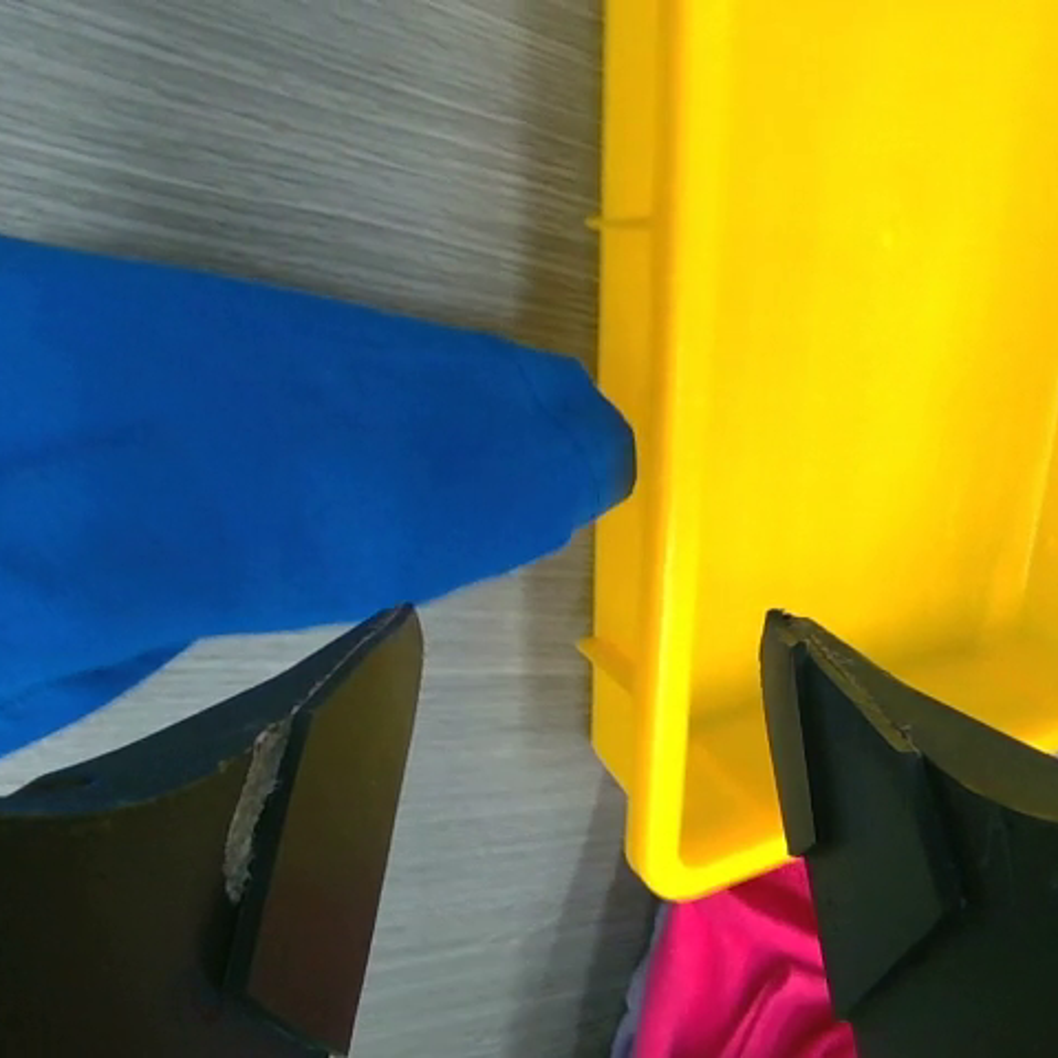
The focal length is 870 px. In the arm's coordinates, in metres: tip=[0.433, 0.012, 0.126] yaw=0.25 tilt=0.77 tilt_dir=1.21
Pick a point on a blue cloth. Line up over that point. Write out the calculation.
Blue cloth: at (157, 457)
Going straight down, the gripper lands at: (438, 519)
Gap right in the image: about -0.063 m
Gap up in the image: about 0.020 m
Image right, in the arm's axes = (cos(yaw), sin(yaw)) = (cos(0.25), sin(0.25)) = (0.969, 0.247)
Image up, in the arm's axes = (-sin(yaw), cos(yaw)) = (-0.247, 0.969)
Move = gap right * image right + gap up * image up = -0.063 * (0.969, 0.247) + 0.020 * (-0.247, 0.969) = (-0.066, 0.004) m
New position = tip + move = (0.433, 0.012) + (-0.066, 0.004) = (0.367, 0.016) m
Length of the move = sqrt((-0.066)^2 + 0.004^2) = 0.066 m
Lined up to begin with (within 0.02 m)? 0.066 >= 0.02, so no
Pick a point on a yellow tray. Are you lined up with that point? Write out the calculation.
Yellow tray: at (937, 247)
Going straight down, the gripper lands at: (438, 519)
Gap right in the image: about 0.194 m
Gap up in the image: about 0.072 m
Image right, in the arm's axes = (cos(yaw), sin(yaw)) = (cos(0.25), sin(0.25)) = (0.969, 0.247)
Image up, in the arm's axes = (-sin(yaw), cos(yaw)) = (-0.247, 0.969)
Move = gap right * image right + gap up * image up = 0.194 * (0.969, 0.247) + 0.072 * (-0.247, 0.969) = (0.170, 0.118) m
New position = tip + move = (0.433, 0.012) + (0.170, 0.118) = (0.603, 0.130) m
Length of the move = sqrt(0.170^2 + 0.118^2) = 0.207 m
Lined up (within 0.02 m)? 0.207 >= 0.02, so no
